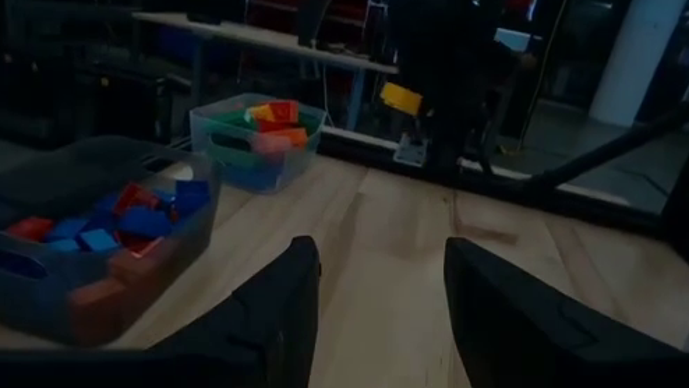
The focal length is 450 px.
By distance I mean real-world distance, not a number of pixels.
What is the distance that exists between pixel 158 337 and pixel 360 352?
151 mm

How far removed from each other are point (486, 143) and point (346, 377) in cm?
51.2

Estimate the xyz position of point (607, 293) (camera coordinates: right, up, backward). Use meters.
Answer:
(0.298, -0.113, -0.509)

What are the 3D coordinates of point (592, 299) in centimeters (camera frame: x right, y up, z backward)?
(27.0, -11.5, -49.0)

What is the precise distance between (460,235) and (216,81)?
3537 mm

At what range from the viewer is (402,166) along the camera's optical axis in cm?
74.8

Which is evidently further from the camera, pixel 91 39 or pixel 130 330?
pixel 91 39

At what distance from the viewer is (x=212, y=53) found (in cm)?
363.7

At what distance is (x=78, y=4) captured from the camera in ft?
10.14

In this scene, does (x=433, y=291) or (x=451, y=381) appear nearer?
(x=451, y=381)

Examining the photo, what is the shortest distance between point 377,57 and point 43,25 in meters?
2.22

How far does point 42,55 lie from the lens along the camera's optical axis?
2569 millimetres

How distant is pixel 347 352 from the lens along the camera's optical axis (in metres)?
0.35

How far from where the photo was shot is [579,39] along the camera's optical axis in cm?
420.2

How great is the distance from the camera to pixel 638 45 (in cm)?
411.7

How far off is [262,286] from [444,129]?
0.68 metres

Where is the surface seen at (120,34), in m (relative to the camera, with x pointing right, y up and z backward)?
(-1.688, 1.205, -3.364)

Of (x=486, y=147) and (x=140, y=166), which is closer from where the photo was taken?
(x=140, y=166)

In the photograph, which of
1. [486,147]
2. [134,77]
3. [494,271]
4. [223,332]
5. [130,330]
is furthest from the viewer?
[134,77]

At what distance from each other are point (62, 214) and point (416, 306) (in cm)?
34.3

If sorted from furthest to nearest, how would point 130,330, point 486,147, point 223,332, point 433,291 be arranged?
1. point 486,147
2. point 433,291
3. point 130,330
4. point 223,332

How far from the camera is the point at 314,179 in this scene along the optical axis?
664 millimetres

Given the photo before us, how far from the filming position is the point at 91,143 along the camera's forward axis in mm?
442
